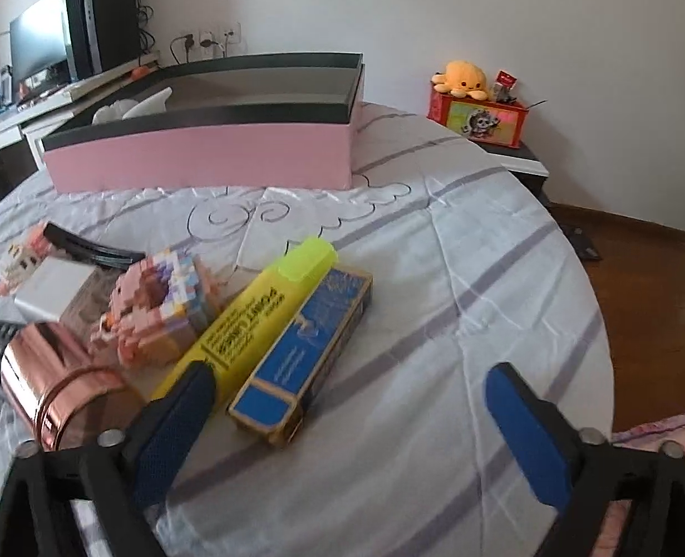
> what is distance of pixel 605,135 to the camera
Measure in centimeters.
114.9 cm.
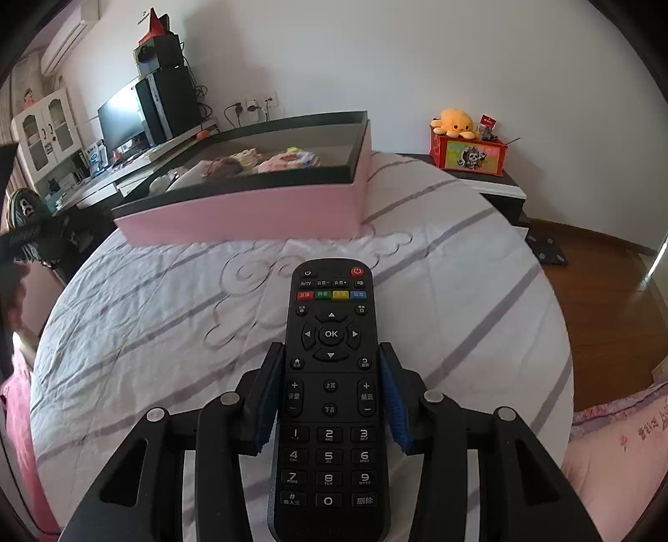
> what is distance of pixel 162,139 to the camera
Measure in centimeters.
87.4 cm.
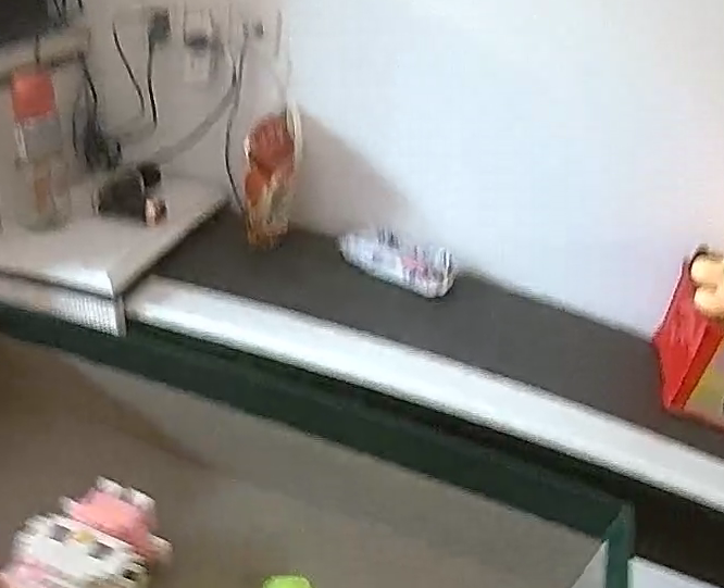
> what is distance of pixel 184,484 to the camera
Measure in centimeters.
25.8 cm.
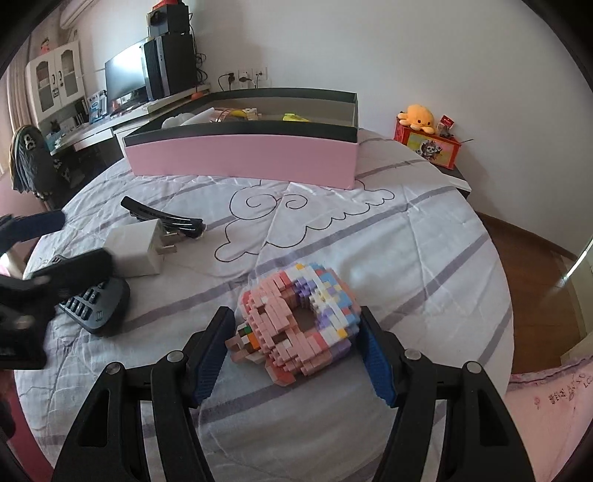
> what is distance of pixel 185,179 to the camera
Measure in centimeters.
22.2 cm.
